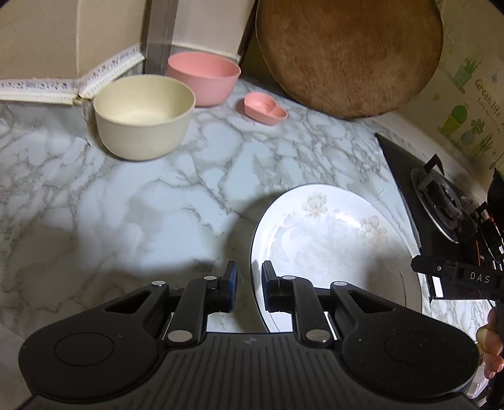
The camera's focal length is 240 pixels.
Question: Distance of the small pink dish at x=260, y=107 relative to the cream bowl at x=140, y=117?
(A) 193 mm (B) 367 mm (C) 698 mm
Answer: A

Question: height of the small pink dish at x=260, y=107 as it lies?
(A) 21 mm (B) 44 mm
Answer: A

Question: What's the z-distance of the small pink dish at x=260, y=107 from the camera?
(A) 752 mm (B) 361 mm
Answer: B

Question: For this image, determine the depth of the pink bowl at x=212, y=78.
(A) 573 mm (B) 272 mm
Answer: B

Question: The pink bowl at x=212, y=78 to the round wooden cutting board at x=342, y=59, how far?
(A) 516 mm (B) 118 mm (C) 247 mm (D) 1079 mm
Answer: C

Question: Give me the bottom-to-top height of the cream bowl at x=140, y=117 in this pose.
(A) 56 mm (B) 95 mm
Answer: A

